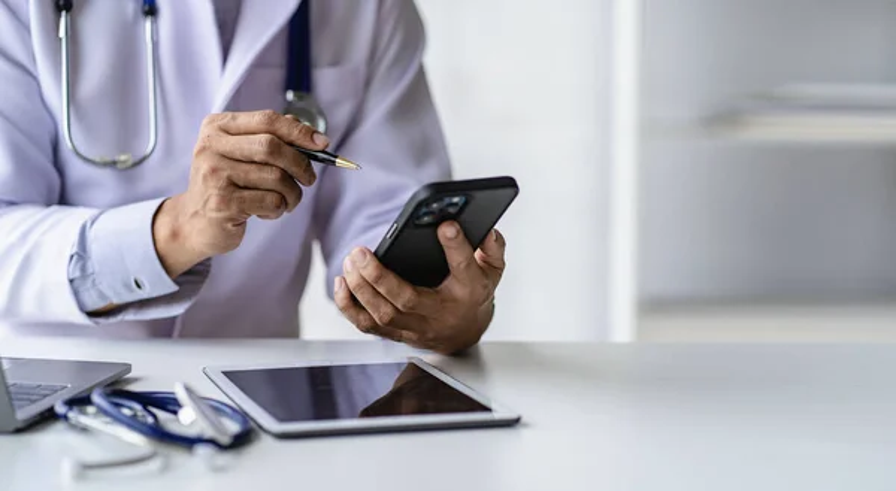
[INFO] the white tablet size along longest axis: 0.24 m
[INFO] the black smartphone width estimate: 0.07 m
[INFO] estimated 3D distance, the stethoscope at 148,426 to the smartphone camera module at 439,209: 0.34 m
